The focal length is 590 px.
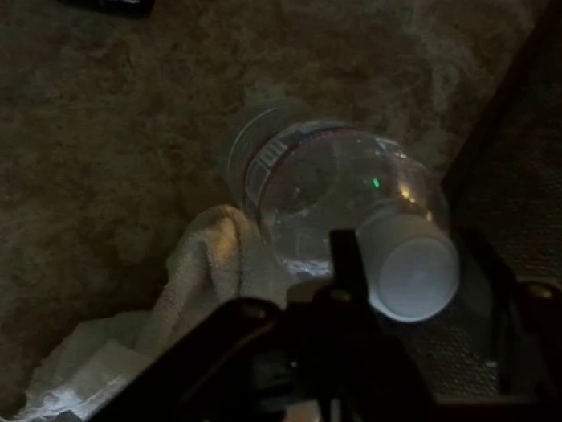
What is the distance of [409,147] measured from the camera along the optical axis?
36.0cm

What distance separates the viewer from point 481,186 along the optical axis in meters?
0.343

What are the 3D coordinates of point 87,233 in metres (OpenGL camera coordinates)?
(-0.105, -0.012, -0.325)

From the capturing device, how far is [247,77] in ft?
1.066

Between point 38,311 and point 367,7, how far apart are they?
0.249m

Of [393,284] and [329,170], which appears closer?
[393,284]

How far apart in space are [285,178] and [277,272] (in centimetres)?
11.8

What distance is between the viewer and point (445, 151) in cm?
36.8

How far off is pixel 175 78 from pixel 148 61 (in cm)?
1.6

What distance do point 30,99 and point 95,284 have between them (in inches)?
4.15

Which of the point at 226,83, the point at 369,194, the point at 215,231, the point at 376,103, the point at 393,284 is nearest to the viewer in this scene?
the point at 393,284

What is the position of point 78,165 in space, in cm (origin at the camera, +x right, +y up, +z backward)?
(-10.7, 2.4, -31.5)

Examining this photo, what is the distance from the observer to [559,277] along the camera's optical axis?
0.288 meters

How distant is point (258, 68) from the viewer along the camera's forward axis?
0.326m

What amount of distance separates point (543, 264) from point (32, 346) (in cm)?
27.7

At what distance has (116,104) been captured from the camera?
1.023 feet

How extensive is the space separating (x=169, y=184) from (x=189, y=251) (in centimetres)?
5.3

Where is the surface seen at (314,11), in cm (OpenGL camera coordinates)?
(1.9, 11.1, -32.5)

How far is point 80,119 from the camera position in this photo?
30.9 cm

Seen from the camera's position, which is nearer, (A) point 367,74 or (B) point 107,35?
(B) point 107,35

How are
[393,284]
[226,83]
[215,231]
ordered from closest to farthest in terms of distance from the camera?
[393,284] → [215,231] → [226,83]

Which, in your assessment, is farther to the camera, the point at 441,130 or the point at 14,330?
the point at 441,130

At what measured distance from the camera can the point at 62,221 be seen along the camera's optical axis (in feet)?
1.052
